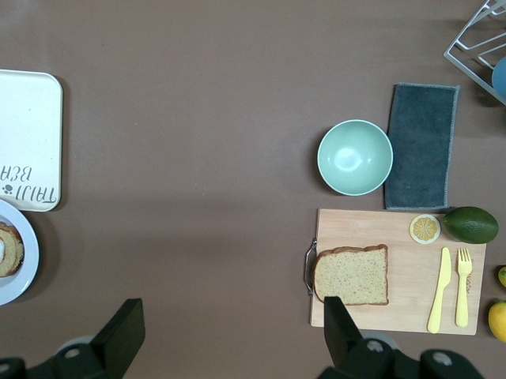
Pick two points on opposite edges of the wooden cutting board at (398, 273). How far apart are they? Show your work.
True size ~ 23.4 cm
Opposite edges: (396, 330), (402, 212)
Size in the image = sqrt((402 - 396)**2 + (330 - 212)**2) = 118 px
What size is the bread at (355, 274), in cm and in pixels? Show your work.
True size ~ 13.8 cm
Opposite edges: (314, 275), (386, 274)
Size in the image = sqrt((386 - 314)**2 + (275 - 274)**2) = 72 px
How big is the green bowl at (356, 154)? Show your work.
True size ~ 13.3 cm
Opposite edges: (321, 174), (389, 140)
Size in the image = sqrt((389 - 321)**2 + (174 - 140)**2) = 76 px
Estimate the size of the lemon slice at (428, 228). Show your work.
True size ~ 5.8 cm
Opposite edges: (409, 228), (439, 228)
Size in the image = 439 - 409 = 30 px
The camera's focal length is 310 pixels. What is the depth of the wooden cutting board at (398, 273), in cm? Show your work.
Distance from the camera = focal length * true size / size in the image = 310 * 23.4 / 118 = 61.5 cm
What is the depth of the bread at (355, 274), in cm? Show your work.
Distance from the camera = focal length * true size / size in the image = 310 * 13.8 / 72 = 59.4 cm
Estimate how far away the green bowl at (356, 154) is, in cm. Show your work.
Distance from the camera = focal length * true size / size in the image = 310 * 13.3 / 76 = 54.2 cm
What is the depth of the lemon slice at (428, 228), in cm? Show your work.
Distance from the camera = focal length * true size / size in the image = 310 * 5.8 / 30 = 59.9 cm
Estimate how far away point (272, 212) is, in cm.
59.5
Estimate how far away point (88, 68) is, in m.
0.57
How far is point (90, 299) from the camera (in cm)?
61.2
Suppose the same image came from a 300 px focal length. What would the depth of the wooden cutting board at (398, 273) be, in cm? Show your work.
Distance from the camera = focal length * true size / size in the image = 300 * 23.4 / 118 = 59.5 cm
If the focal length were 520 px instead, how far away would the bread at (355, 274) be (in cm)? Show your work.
Distance from the camera = focal length * true size / size in the image = 520 * 13.8 / 72 = 99.7 cm
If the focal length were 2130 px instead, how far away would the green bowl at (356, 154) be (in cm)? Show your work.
Distance from the camera = focal length * true size / size in the image = 2130 * 13.3 / 76 = 372.8 cm
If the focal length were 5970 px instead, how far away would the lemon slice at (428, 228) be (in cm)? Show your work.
Distance from the camera = focal length * true size / size in the image = 5970 * 5.8 / 30 = 1154.2 cm
